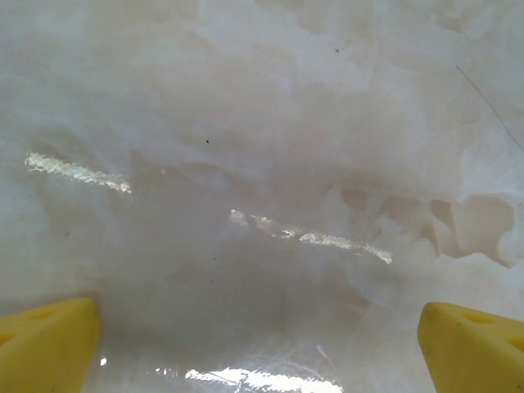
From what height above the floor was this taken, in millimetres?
The camera is at 104 millimetres.

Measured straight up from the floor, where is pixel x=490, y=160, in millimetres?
Its height is 0 millimetres.

